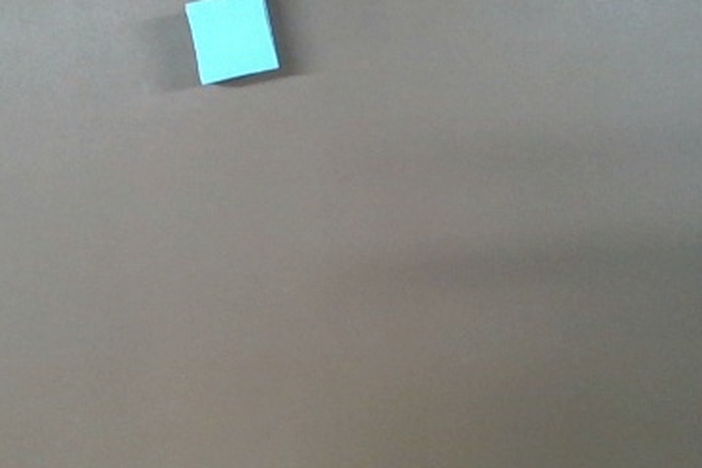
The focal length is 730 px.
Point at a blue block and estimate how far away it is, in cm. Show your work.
Pixel: (231, 25)
Endpoints: (194, 44), (270, 28)
Size in pixels = sqrt((270 - 194)**2 + (44 - 28)**2) = 78 px
True size ~ 5.7 cm
Distance = focal length * true size / size in pixels = 730 * 5.7 / 78 = 53.3 cm
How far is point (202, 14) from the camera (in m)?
0.536
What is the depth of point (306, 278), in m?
0.636
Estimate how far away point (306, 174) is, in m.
0.616
